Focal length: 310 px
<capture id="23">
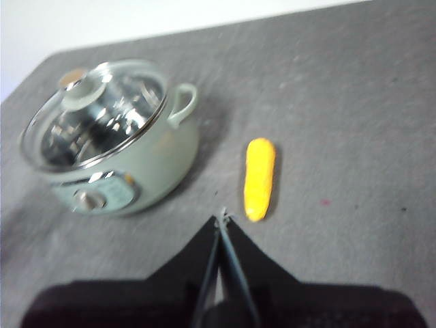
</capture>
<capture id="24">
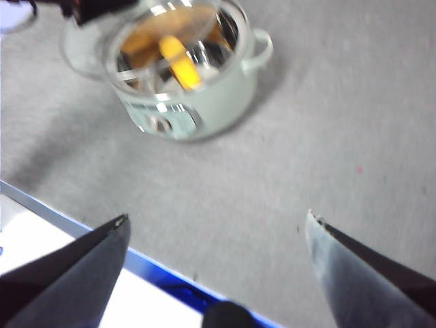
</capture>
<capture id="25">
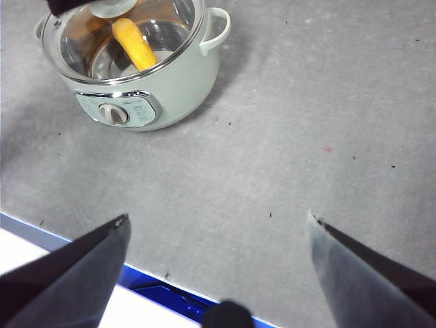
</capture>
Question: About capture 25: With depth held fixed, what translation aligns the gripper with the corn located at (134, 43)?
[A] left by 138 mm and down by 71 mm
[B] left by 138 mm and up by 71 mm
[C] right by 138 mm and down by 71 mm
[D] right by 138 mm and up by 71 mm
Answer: [B] left by 138 mm and up by 71 mm

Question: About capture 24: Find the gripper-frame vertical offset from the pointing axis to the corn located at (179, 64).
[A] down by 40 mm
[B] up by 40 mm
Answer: [B] up by 40 mm

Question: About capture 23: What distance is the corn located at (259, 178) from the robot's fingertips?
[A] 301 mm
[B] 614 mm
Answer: [A] 301 mm

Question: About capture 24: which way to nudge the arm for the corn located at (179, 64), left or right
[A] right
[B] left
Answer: [B] left

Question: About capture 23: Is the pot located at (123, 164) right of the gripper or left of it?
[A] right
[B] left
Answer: [B] left

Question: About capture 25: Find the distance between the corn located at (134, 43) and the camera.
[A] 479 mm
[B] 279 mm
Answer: [A] 479 mm

